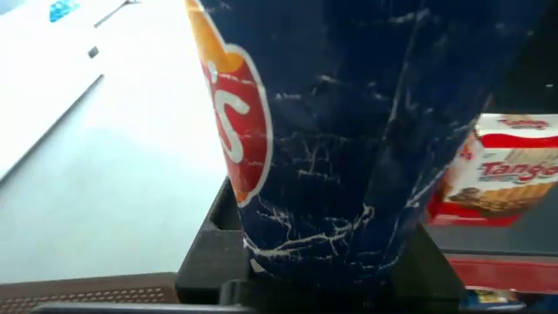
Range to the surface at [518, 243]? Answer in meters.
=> 0.343 meters
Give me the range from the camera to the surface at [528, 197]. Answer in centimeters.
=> 30.2 centimeters
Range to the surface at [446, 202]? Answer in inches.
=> 12.2 inches
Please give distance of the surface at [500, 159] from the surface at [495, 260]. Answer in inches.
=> 5.7 inches
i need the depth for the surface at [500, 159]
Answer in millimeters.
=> 261 millimeters
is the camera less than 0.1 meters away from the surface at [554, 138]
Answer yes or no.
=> no
